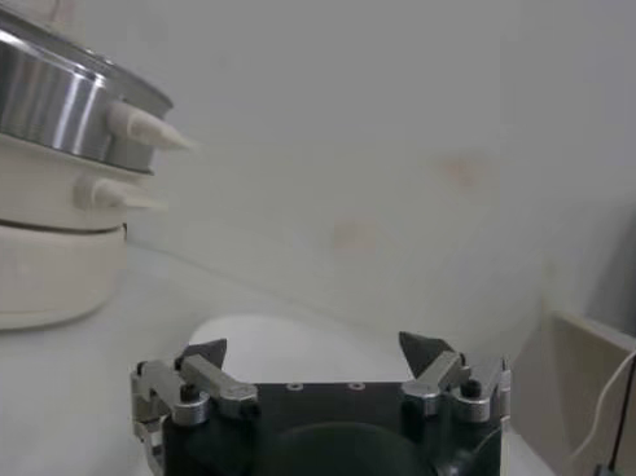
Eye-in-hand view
* **camera proximity pixel (394, 408) vs pixel (312, 58):** Pixel (394, 408)
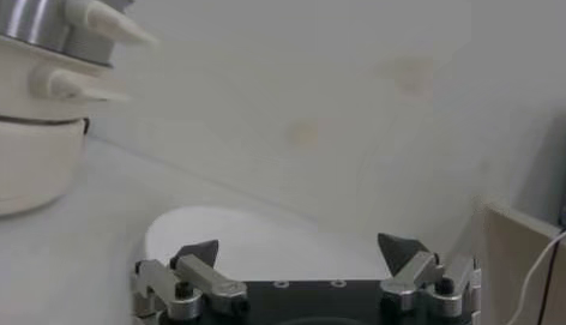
* **camera proximity pixel (553, 206) vs pixel (38, 84):** Pixel (38, 84)
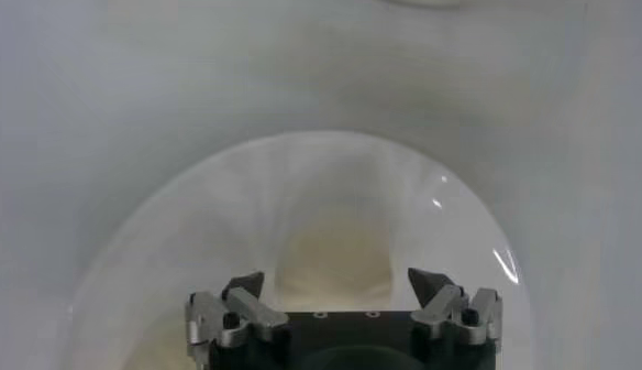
* **camera proximity pixel (275, 6) vs pixel (310, 328):** Pixel (310, 328)
